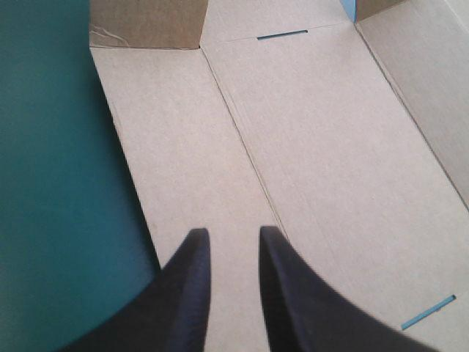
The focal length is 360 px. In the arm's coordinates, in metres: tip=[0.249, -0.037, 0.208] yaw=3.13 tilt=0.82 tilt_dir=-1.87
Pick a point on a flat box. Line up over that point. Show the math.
Flat box: at (330, 147)
Going straight down, the gripper lands at: (174, 287)
Gap right in the image: about 0.132 m
Gap up in the image: about 0.116 m
Image right, in the arm's axes = (cos(yaw), sin(yaw)) = (cos(3.13), sin(3.13)) = (-1.000, 0.012)
Image up, in the arm's axes = (-sin(yaw), cos(yaw)) = (-0.012, -1.000)
Move = gap right * image right + gap up * image up = 0.132 * (-1.000, 0.012) + 0.116 * (-0.012, -1.000) = (-0.133, -0.114) m
Goal = tip + move = (0.249, -0.037) + (-0.133, -0.114) = (0.116, -0.151) m
Distance to move = sqrt((-0.133)^2 + (-0.114)^2) = 0.175 m
Already lined up (within 0.02 m)? 0.175 >= 0.02, so no
